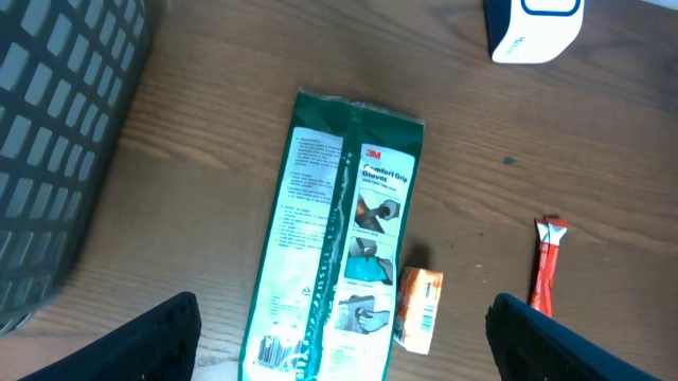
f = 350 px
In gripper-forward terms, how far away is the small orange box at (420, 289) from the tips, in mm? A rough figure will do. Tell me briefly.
Estimated 177 mm.
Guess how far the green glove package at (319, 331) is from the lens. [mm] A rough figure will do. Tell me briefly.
Estimated at 311 mm.
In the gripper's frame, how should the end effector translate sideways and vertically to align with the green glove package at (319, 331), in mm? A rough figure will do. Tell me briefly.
Go 20 mm to the left and 179 mm down.
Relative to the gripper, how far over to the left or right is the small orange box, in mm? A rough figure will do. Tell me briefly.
Around 74 mm to the right.
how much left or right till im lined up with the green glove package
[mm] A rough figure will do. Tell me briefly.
Best guess: 20 mm to the left.
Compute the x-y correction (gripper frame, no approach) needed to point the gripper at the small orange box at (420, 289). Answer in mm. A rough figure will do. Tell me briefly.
Shift 74 mm to the right and 152 mm down.
